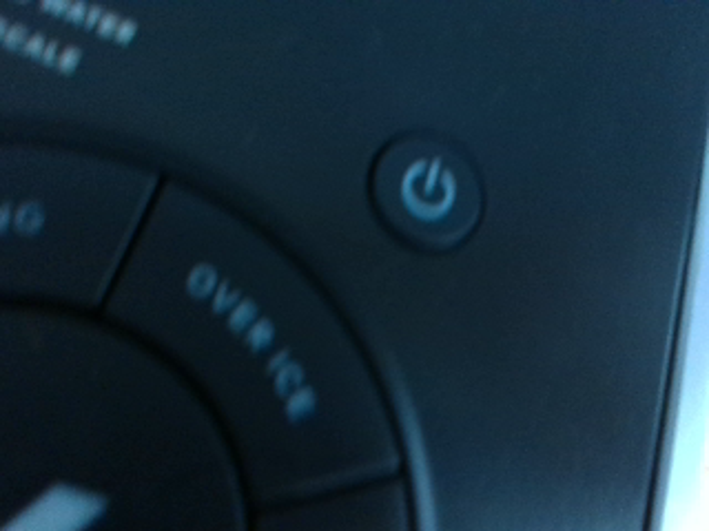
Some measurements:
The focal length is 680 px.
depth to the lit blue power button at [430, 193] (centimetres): 6.8
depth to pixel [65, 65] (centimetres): 6.1
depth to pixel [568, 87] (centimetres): 7.6
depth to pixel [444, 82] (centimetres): 7.2
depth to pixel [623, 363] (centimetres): 6.9
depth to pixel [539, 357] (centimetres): 6.7
